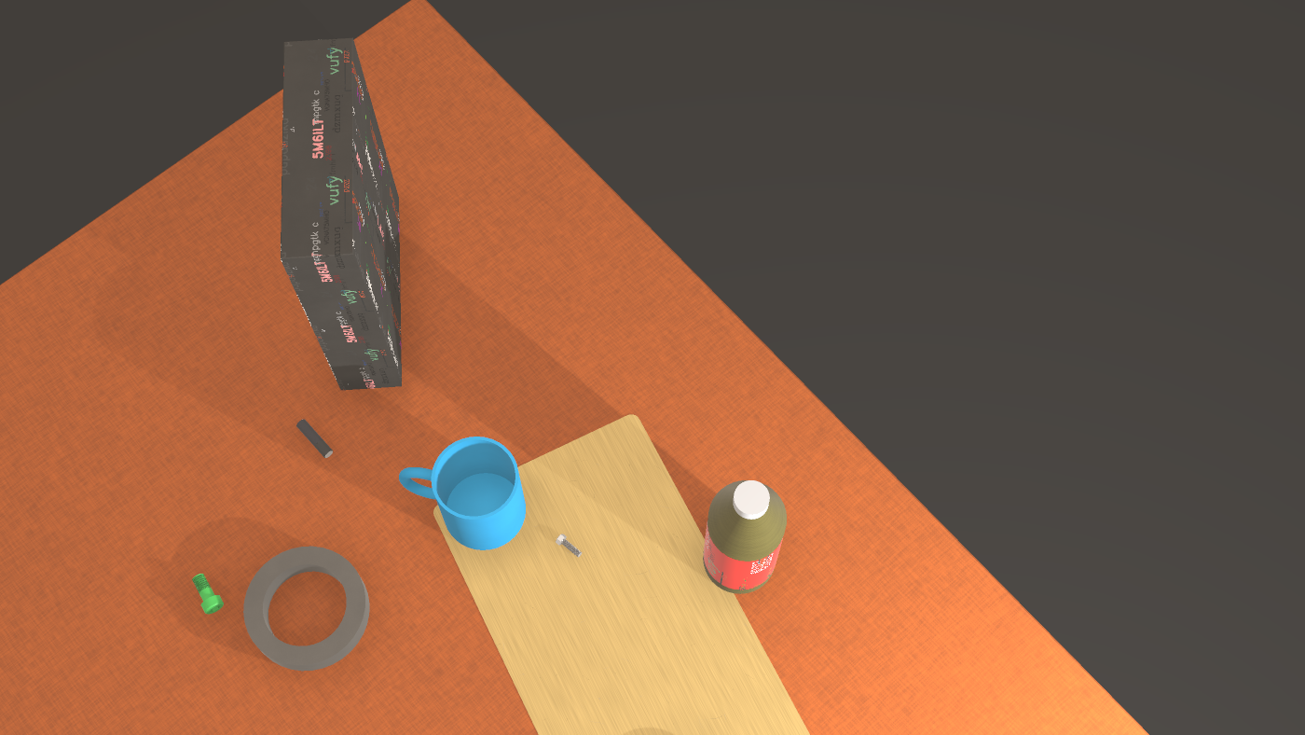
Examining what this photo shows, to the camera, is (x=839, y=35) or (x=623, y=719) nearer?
(x=623, y=719)

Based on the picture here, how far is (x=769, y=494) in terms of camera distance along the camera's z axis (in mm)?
1373

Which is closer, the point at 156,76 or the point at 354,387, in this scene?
the point at 354,387

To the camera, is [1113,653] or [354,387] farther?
[1113,653]

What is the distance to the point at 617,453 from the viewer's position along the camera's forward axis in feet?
5.062

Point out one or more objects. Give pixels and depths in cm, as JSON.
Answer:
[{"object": "bottle", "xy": [743, 536], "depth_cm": 136.0}]

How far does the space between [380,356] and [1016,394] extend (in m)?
1.281

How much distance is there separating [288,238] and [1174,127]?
181.5 centimetres

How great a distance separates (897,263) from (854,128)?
25.6cm

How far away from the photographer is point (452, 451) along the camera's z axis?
57.16 inches

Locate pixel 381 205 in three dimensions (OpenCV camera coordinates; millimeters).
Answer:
(-254, -152, 1505)

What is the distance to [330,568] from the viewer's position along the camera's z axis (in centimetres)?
147.3

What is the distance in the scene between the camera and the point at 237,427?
1551 mm

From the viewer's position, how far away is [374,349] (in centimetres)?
148.1

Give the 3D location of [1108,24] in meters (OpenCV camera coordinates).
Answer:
(0.781, -0.587, 2.747)

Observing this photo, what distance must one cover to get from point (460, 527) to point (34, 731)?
0.421m

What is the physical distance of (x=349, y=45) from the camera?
138.1cm

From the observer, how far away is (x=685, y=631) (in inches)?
58.13
